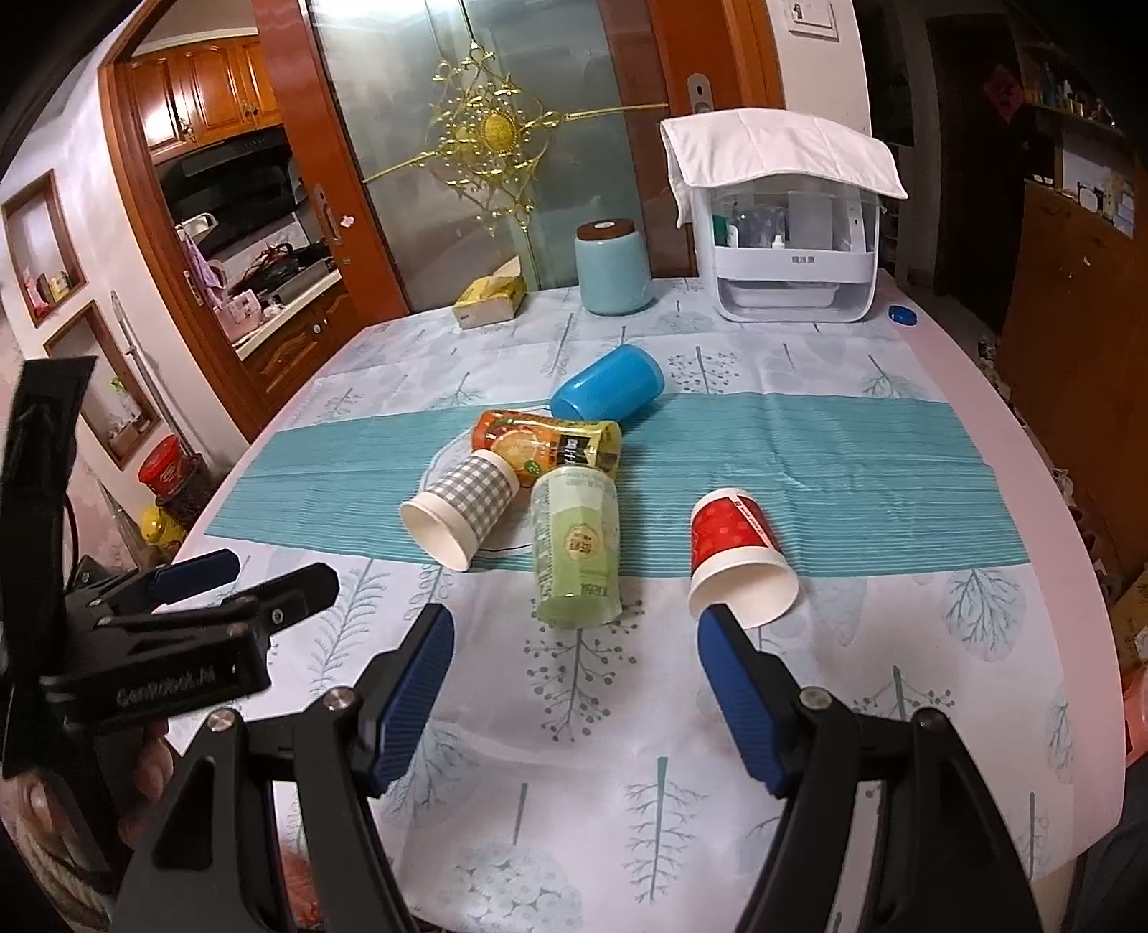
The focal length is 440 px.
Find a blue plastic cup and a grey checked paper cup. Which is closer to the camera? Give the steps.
Blue plastic cup: at (623, 380), depth ≈ 41.1 cm
Grey checked paper cup: at (448, 519), depth ≈ 31.5 cm
Depths: 31.5 < 41.1
Answer: grey checked paper cup
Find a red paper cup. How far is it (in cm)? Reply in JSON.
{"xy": [751, 584], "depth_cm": 26.8}
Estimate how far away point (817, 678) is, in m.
0.235
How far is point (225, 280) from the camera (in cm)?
118.6
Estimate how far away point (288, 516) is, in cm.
45.7
